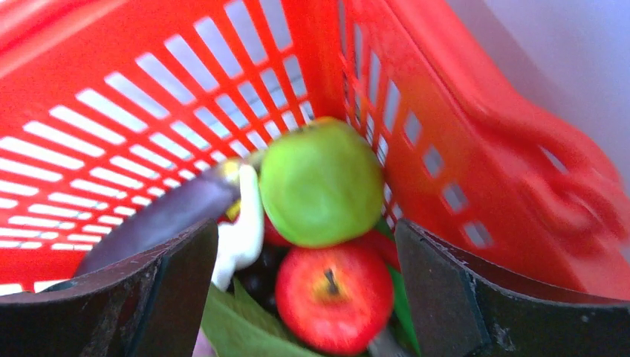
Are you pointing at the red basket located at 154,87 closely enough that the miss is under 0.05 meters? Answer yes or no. no
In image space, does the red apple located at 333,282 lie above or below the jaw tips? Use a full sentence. In the picture, the red apple located at 333,282 is below the jaw tips.
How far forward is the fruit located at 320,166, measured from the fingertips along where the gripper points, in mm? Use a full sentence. The forward offset of the fruit located at 320,166 from the gripper's fingertips along the gripper's pointing direction is 37 millimeters.
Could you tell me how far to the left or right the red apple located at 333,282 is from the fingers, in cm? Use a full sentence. Centering the tool tip on the red apple located at 333,282 calls for a sideways translation of 1.5 centimeters right.
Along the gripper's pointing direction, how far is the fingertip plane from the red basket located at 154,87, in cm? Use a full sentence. Looking down the gripper's axis, the fingertips are behind the red basket located at 154,87 by 6.0 centimeters.
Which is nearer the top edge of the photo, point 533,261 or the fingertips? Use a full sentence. The fingertips are closer to the top edge than point 533,261.
